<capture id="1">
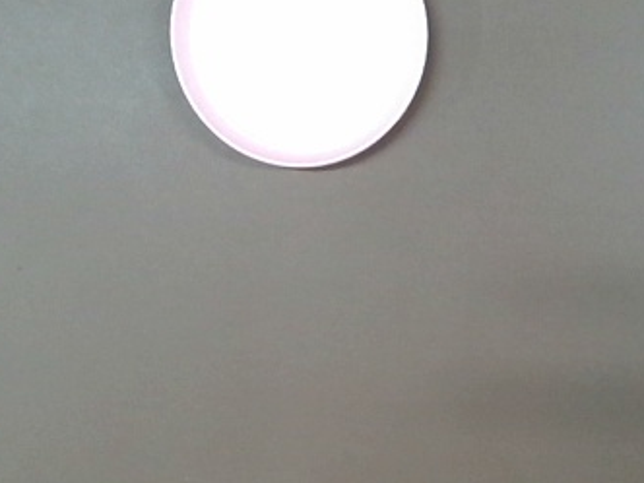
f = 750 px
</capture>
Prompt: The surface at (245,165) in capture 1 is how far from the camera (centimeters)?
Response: About 63.1 centimetres.

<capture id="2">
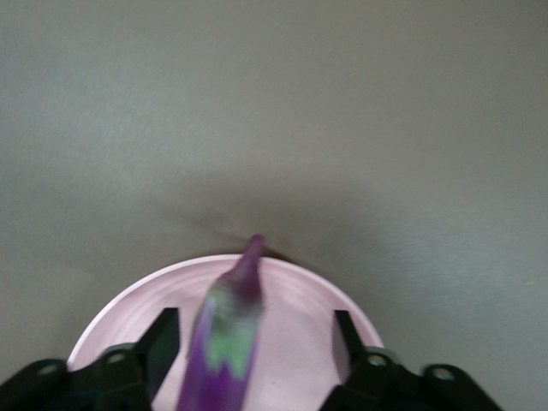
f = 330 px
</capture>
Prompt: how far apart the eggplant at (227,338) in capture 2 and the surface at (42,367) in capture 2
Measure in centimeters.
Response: Best guess: 7.9 centimetres.

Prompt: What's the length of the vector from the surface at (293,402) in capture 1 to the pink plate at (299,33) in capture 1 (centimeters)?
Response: Best guess: 30.4 centimetres.

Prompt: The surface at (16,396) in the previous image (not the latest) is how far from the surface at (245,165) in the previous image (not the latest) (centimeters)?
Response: Best guess: 28.7 centimetres.

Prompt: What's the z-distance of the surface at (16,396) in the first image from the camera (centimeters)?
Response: The camera is 66.8 centimetres from the surface at (16,396) in the first image.

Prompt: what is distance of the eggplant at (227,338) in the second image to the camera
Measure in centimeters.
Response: About 16.3 centimetres from the camera.

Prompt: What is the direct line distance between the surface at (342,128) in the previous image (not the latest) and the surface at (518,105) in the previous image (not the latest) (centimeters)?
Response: That's roughly 14.4 centimetres.

